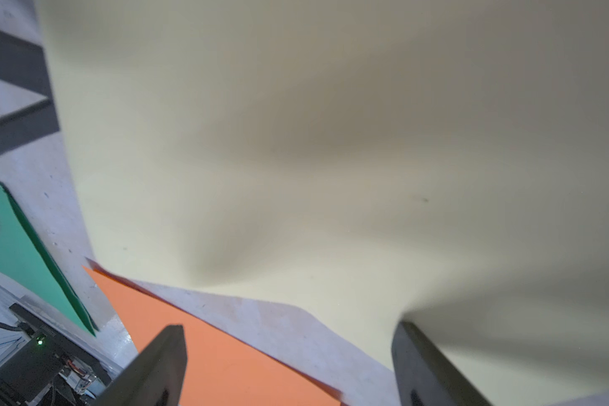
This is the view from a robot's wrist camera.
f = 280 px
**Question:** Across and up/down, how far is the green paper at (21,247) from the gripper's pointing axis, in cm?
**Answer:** left 24.1 cm and down 8.1 cm

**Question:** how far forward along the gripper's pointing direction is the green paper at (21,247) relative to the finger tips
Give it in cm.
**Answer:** 12.9 cm

